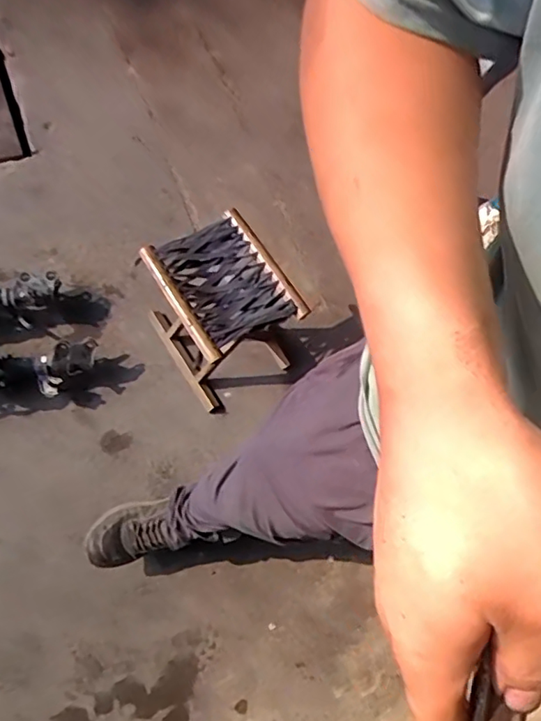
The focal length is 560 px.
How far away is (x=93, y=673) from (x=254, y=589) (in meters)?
0.360

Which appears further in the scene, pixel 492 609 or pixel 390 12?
pixel 390 12

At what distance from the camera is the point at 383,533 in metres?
0.211

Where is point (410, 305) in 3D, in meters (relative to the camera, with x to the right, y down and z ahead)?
(0.053, -0.021, 0.213)

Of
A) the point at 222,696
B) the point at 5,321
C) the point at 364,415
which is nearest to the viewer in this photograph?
the point at 364,415

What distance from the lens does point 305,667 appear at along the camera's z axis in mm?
1152

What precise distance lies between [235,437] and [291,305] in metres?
0.356

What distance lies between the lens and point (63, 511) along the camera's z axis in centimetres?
124.9

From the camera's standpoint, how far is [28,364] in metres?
1.368

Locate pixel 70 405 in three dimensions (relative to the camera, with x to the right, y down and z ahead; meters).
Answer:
(-0.490, 0.110, 1.376)

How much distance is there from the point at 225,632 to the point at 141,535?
0.273m

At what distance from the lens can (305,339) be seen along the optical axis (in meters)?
1.429

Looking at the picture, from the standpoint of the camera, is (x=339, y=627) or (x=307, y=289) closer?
(x=339, y=627)

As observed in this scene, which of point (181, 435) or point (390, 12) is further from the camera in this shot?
point (181, 435)

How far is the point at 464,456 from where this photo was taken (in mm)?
189

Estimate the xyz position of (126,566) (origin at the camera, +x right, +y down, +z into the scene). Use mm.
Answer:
(-307, 440, 1197)

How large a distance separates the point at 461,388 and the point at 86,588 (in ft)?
3.916

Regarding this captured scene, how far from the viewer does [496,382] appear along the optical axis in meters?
0.197

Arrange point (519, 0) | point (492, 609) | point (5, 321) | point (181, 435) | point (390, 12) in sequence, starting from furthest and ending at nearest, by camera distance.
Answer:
point (5, 321) → point (181, 435) → point (519, 0) → point (390, 12) → point (492, 609)

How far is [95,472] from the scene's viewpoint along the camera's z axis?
1291mm

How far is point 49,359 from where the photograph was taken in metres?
1.372

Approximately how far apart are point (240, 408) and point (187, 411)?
12.5 centimetres

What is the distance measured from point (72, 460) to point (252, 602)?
1.701 ft
